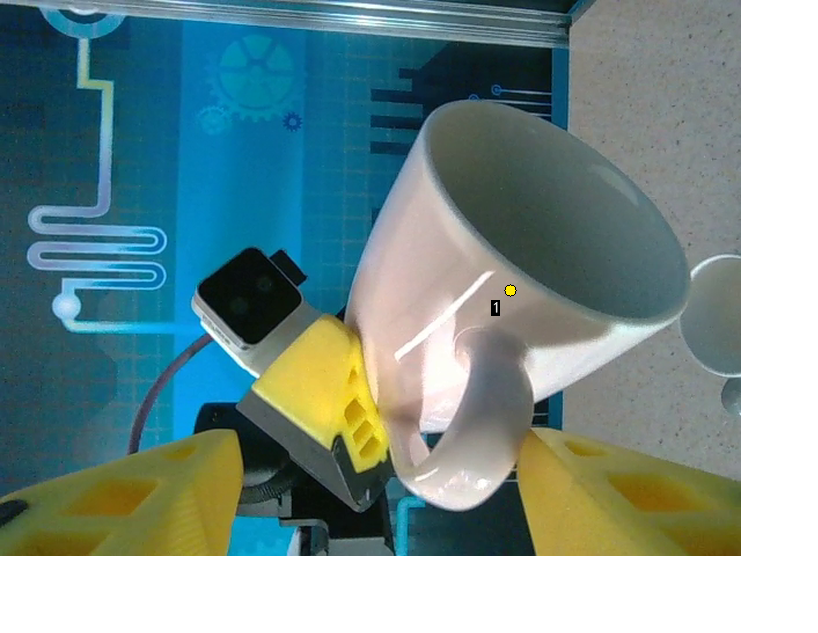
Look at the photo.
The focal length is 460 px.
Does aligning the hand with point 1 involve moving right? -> Yes
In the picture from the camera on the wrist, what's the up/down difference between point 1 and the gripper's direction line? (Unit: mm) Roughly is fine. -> 33 millimeters up
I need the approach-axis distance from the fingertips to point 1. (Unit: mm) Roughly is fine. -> 8 millimeters
